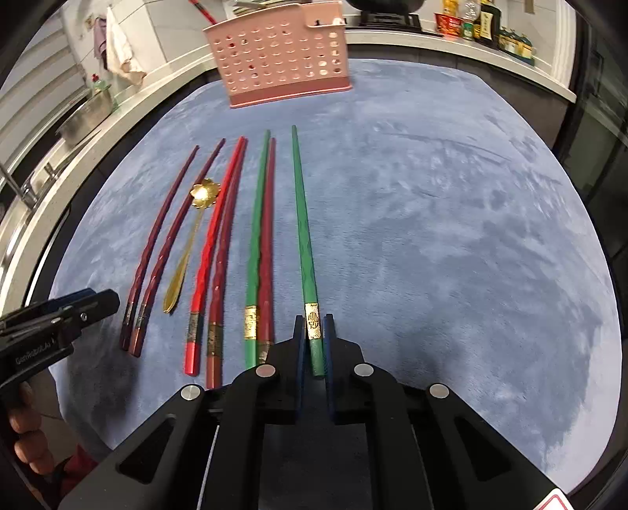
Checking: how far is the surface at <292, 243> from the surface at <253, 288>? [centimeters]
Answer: Roughly 3.9 cm in a straight line.
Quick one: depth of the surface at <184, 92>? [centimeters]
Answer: Around 50.2 cm.
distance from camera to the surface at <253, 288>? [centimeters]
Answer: It's 14.0 cm away.
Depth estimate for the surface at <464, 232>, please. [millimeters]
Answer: It's roughly 141 mm from the lens.
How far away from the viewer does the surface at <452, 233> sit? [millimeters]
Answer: Approximately 142 mm.
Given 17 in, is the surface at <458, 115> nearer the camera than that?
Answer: Yes.
